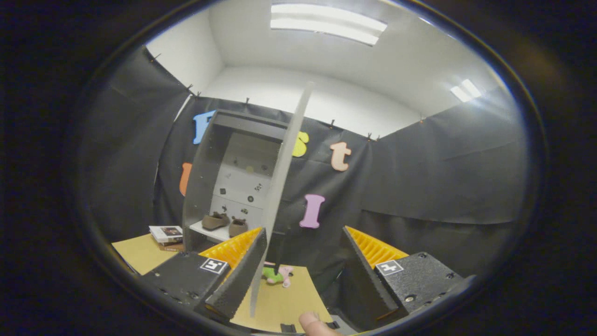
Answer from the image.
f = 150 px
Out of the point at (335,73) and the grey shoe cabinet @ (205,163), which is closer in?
grey shoe cabinet @ (205,163)

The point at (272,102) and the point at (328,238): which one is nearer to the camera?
point at (328,238)

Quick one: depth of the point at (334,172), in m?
1.17

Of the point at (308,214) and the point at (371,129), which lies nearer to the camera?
point at (308,214)

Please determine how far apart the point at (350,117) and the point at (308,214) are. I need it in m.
1.09

